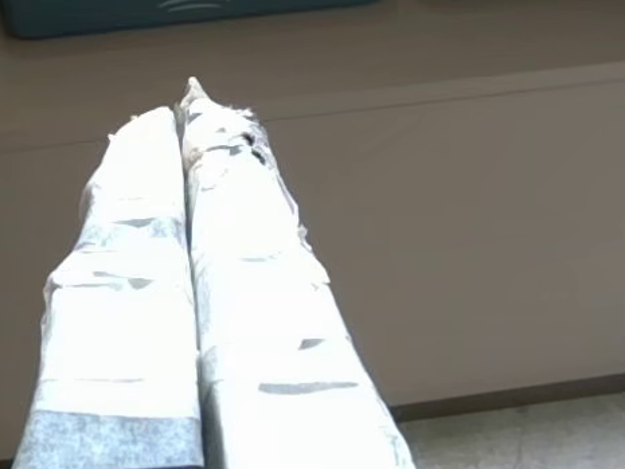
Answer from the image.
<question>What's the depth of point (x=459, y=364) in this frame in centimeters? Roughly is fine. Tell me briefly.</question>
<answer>About 75 cm from the camera.</answer>
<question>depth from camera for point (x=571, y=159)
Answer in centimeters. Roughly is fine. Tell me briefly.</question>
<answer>60 cm.</answer>
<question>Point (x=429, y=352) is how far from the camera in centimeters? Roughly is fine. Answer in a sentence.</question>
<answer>I'd say 73 cm.</answer>
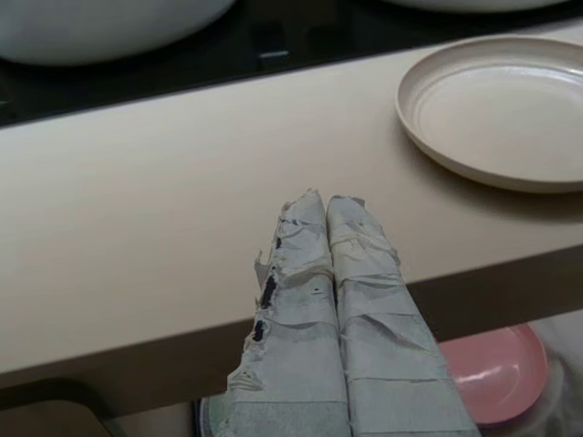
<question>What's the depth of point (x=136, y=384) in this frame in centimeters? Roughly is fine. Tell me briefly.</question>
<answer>About 33 cm from the camera.</answer>
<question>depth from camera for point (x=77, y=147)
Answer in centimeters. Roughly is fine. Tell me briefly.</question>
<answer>45 cm.</answer>
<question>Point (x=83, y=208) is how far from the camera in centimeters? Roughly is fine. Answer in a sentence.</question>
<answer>I'd say 40 cm.</answer>
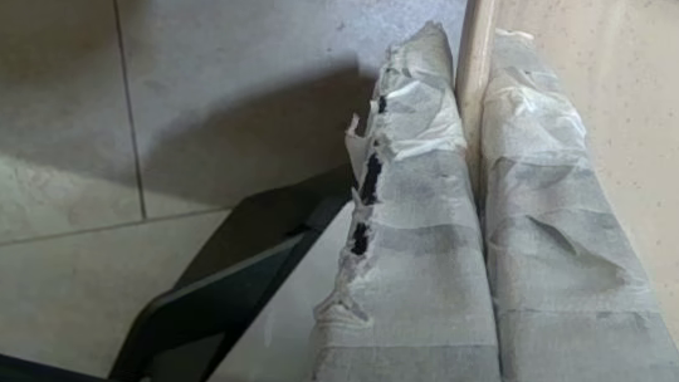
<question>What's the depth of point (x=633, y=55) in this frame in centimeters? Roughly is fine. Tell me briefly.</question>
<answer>About 16 cm from the camera.</answer>
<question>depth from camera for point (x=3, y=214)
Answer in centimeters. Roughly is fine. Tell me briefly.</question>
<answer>66 cm.</answer>
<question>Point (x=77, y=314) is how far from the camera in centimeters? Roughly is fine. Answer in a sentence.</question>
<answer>I'd say 70 cm.</answer>
